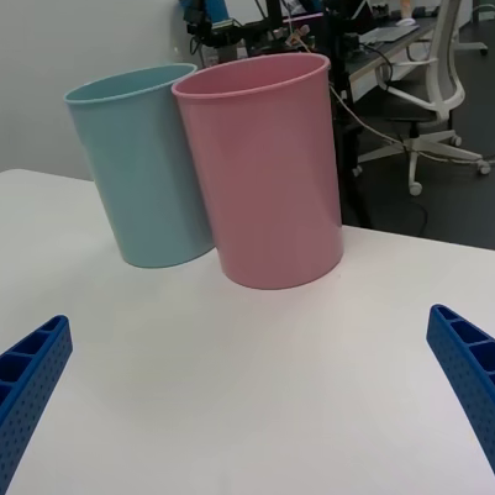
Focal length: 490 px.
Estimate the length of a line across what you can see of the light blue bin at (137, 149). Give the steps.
True span ≈ 26.3 cm
Edges: (128, 73), (163, 265)
Span in pixels = √((163 − 128)² + (265 − 73)²) = 195 px
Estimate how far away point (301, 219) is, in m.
0.494
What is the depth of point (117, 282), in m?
0.598
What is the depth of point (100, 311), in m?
0.547
